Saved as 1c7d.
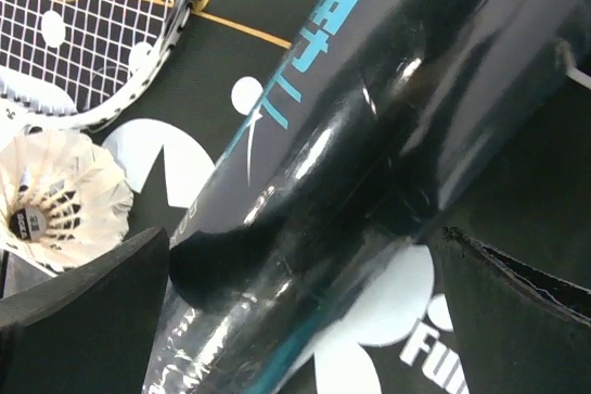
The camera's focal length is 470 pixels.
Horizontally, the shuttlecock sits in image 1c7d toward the left.
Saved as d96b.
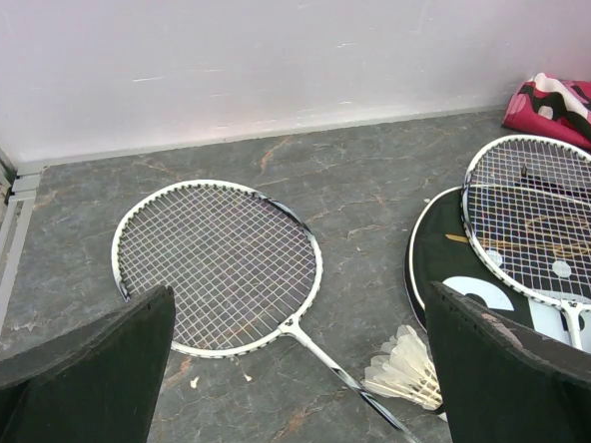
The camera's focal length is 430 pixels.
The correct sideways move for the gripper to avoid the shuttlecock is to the left.
